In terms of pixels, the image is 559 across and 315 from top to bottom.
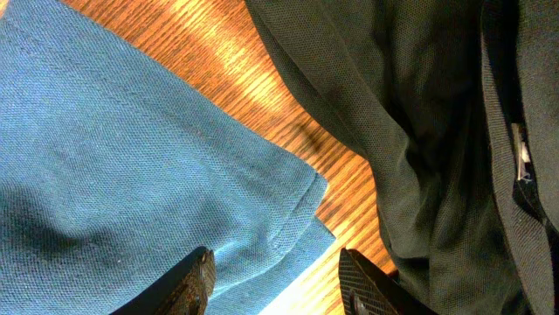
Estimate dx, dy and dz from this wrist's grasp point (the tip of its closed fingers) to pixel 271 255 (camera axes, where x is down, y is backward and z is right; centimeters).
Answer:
(2.0, -6.1, -0.3)

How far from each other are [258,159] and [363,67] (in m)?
0.072

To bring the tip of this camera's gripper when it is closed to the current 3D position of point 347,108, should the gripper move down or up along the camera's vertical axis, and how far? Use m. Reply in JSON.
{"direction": "up", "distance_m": 0.056}

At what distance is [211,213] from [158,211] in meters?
0.027

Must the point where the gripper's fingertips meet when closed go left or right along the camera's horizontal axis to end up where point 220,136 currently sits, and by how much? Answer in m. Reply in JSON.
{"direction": "left", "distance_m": 0.027}

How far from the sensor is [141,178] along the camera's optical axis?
0.454 feet

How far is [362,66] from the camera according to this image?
0.482 ft

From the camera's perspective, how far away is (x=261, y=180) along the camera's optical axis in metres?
0.145

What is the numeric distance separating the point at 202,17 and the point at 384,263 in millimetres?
183

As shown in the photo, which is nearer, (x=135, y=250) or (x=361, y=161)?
(x=135, y=250)

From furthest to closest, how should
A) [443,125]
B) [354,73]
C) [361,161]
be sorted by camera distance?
1. [361,161]
2. [443,125]
3. [354,73]

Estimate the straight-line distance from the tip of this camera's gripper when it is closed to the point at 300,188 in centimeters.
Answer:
5.9

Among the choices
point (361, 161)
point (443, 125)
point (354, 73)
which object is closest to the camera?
point (354, 73)

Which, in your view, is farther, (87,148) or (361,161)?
(361,161)

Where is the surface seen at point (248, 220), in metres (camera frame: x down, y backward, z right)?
(0.034, -0.150, -0.015)

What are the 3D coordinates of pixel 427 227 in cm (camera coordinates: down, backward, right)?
(3.8, -15.0, 8.1)

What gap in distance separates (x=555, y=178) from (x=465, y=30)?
3.62 inches

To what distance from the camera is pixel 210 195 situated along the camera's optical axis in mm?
146

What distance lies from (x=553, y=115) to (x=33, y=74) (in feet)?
0.788

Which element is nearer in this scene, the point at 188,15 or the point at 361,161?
the point at 188,15

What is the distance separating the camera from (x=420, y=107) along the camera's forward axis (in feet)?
0.481

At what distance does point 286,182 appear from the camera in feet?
0.484

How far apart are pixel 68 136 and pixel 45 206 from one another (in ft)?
0.121

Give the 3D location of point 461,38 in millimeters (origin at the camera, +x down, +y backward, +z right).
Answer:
(-56, -133, 88)

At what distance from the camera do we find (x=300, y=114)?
0.153 meters

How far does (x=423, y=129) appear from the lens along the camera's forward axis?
150 millimetres

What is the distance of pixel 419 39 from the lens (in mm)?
136
